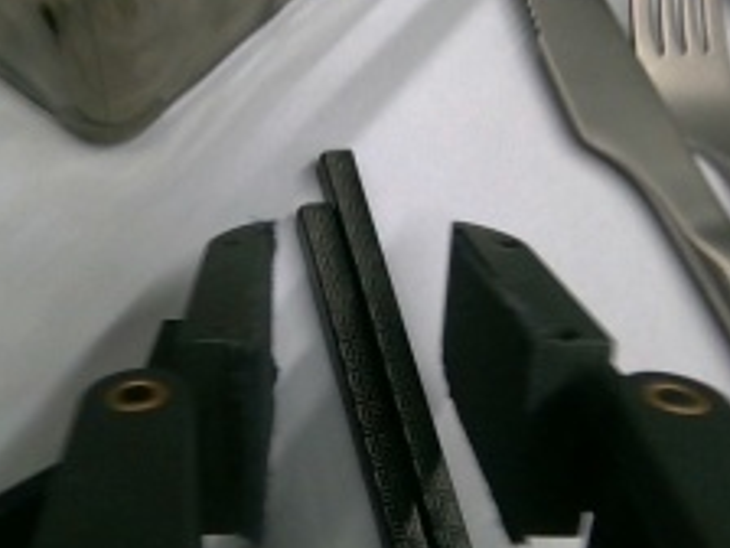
**How far from the camera would you say the spot at (457, 474) is? (in mm) Roughly is fine. Just the number.**
112

**When you look at this photo, can you tell me which of the two, the spot at (614, 229) or the spot at (523, 497), is positioned farther away from the camera that took it?**
spot at (614, 229)

**Which is at a greater distance from the camera, the spot at (614, 11) or the spot at (578, 256)?**
spot at (614, 11)

